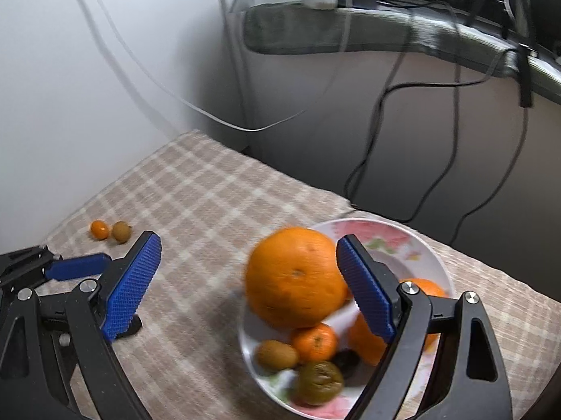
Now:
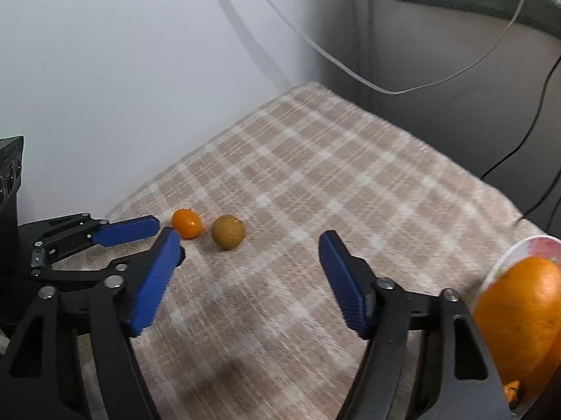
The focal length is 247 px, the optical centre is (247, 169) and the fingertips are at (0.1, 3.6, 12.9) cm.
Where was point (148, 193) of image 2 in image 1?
[79, 214]
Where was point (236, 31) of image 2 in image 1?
[131, 99]
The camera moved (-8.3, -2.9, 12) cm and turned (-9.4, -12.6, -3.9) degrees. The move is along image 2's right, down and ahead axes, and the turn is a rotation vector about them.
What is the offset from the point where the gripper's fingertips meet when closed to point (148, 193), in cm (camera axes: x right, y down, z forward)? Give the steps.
Match in image 1: (79, 214)
Lens distortion: too large to triangulate
Depth ≈ 25.9 cm
Right of the camera ≈ -11.1 cm
Down from the camera ≈ 2.7 cm
Offset = (right, down, depth) − fingertips = (-11.1, 2.7, 25.9) − (0.1, 3.6, 12.9) = (-11.2, -0.9, 13.0) cm
Between the fingers? no
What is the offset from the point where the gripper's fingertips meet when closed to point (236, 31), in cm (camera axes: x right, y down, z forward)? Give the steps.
Match in image 1: (131, 99)
Lens distortion: too large to triangulate
Depth ≈ 24.4 cm
Right of the camera ≈ -1.2 cm
Down from the camera ≈ -15.4 cm
Offset = (right, down, depth) − fingertips = (-1.2, -15.4, 24.4) − (0.1, 3.6, 12.9) = (-1.3, -19.0, 11.5) cm
Between the fingers? no
